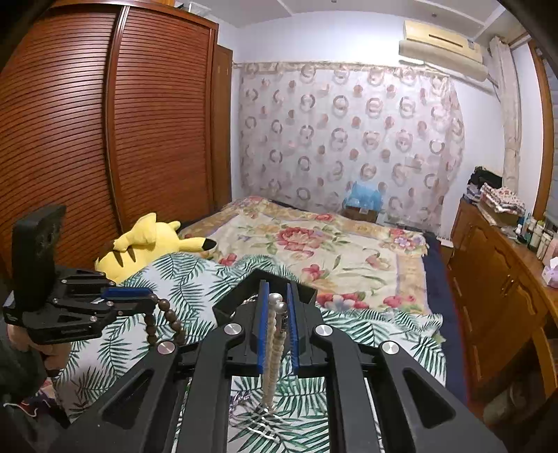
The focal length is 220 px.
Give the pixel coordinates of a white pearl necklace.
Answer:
[274,348]

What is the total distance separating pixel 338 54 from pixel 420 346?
2.255 m

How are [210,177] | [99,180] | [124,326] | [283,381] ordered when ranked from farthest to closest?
[210,177] → [99,180] → [124,326] → [283,381]

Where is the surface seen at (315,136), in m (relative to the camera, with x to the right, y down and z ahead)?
(0.354, -0.952, 1.890)

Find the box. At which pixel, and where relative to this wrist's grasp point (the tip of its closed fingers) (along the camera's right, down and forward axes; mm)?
(307, 292), offset (50, 64, 236)

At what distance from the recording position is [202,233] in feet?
3.625

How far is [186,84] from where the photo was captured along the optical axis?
95.2 cm

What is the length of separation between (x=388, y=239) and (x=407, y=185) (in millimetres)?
868

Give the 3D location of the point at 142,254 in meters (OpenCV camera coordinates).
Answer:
(-0.521, 0.074, 0.708)

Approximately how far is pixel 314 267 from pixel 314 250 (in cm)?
16.1

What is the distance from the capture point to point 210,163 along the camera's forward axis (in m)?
1.376

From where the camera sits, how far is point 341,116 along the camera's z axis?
1712 millimetres

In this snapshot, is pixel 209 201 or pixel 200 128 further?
pixel 209 201

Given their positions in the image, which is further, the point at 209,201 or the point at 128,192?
the point at 209,201

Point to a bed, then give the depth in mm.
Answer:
(314, 244), 1162 mm

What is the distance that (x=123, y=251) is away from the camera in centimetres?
65.9

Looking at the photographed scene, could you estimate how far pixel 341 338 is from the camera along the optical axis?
0.073m

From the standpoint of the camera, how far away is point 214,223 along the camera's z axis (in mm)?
1242

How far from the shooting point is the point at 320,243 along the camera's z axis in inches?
45.78

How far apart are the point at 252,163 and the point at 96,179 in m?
1.773
